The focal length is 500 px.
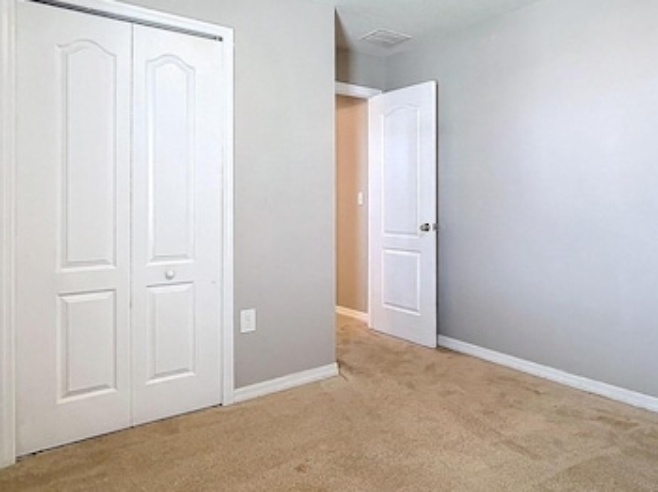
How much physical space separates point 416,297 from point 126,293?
6.86 ft

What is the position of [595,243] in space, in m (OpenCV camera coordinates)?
(1.59, -0.01, 2.75)

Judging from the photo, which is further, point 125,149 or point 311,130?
point 311,130

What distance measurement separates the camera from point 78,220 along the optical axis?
8.78 feet

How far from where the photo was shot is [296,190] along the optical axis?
323 centimetres

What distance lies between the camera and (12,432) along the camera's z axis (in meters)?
2.59

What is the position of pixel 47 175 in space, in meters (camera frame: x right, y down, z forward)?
(-1.23, -0.35, 2.59)

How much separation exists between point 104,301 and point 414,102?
2503mm

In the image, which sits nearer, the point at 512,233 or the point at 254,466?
the point at 254,466

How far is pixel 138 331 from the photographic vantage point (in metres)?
2.86

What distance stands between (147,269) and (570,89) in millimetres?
2615

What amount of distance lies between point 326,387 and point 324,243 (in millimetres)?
882

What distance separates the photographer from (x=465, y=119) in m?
3.61

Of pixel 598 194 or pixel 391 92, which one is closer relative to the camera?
pixel 598 194

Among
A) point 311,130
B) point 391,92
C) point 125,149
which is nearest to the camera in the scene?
point 125,149

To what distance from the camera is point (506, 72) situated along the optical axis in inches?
127

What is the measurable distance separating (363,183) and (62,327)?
2.91 meters

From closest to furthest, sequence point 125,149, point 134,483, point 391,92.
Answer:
1. point 134,483
2. point 125,149
3. point 391,92

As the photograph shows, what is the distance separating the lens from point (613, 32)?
252 cm

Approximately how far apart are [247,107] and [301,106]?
0.35 metres

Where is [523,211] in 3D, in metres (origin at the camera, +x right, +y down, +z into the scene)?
(1.33, -0.24, 3.20)

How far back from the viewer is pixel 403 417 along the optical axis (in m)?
2.68

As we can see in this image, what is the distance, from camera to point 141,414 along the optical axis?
2.89 m
